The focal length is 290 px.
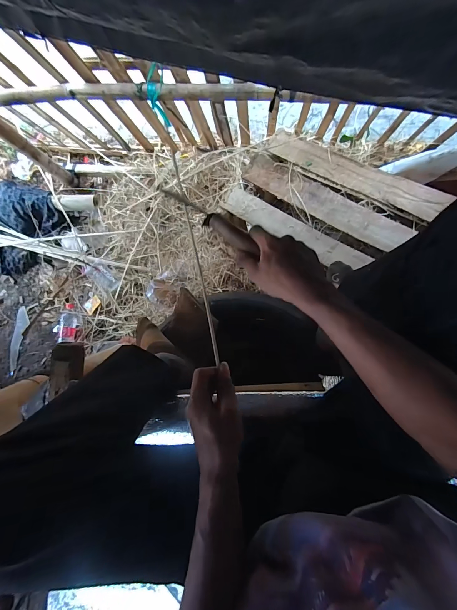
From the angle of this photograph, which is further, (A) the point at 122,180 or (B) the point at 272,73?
(A) the point at 122,180

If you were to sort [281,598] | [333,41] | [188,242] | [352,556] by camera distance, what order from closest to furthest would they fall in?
1. [352,556]
2. [281,598]
3. [333,41]
4. [188,242]

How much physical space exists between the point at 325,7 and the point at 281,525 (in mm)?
550

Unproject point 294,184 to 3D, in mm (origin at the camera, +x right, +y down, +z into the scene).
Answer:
(184, -334, 806)

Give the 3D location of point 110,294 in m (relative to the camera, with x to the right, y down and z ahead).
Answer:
(-0.477, -0.044, 1.173)

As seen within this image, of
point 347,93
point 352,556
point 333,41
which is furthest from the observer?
point 347,93

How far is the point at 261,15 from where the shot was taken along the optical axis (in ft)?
1.090

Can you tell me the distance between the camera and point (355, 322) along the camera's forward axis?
31.3 centimetres

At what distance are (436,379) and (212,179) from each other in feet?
3.227

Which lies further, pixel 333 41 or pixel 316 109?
pixel 316 109

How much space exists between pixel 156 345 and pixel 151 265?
21.62 inches

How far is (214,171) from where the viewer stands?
1.055m

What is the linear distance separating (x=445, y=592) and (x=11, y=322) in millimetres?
1531

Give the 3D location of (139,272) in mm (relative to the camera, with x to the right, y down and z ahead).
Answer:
(-353, -129, 1154)

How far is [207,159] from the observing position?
1.062 meters

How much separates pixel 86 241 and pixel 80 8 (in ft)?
2.950

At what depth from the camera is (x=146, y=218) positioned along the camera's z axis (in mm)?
1142

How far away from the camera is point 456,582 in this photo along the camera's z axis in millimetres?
200

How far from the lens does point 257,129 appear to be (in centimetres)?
119.2

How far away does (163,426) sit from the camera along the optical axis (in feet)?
1.801

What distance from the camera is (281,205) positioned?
1.010 meters

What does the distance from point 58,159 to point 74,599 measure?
146.0 centimetres

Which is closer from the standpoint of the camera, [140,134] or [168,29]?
[168,29]
